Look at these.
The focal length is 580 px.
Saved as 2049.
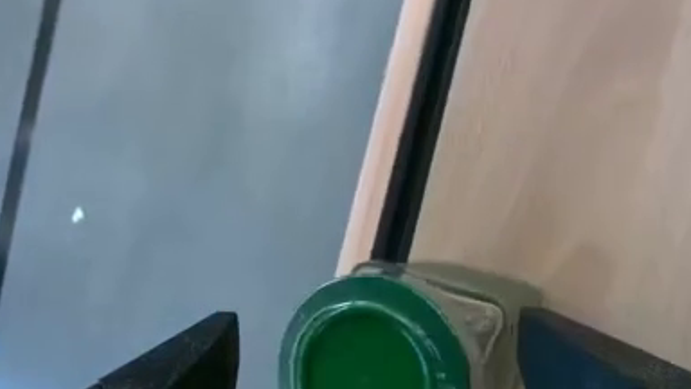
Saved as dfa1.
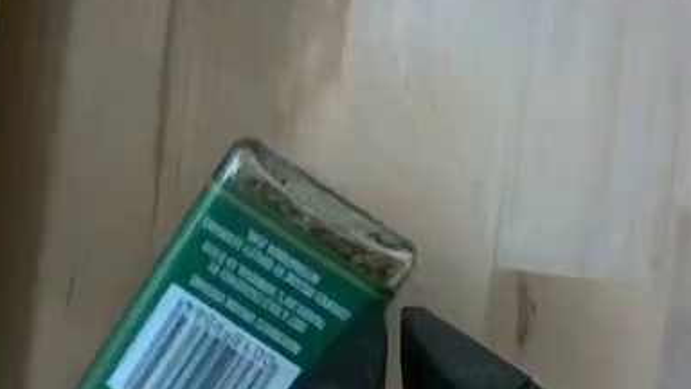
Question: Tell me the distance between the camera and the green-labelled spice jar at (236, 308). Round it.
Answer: 10 cm

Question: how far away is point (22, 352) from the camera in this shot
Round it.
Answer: 15 cm

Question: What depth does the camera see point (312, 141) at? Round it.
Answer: 15 cm

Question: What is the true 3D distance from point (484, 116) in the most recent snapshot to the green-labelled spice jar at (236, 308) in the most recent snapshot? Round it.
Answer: 8 cm

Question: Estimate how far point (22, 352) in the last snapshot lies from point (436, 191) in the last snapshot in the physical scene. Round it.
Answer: 12 cm

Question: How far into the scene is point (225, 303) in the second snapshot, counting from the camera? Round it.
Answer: 10 cm

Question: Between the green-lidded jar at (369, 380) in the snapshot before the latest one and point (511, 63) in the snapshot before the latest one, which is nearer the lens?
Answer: the green-lidded jar at (369, 380) in the snapshot before the latest one

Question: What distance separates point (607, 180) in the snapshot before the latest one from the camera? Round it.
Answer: 20 cm

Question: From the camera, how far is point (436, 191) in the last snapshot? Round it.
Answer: 15 cm

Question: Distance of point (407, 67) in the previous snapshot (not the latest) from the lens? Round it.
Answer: 24 cm

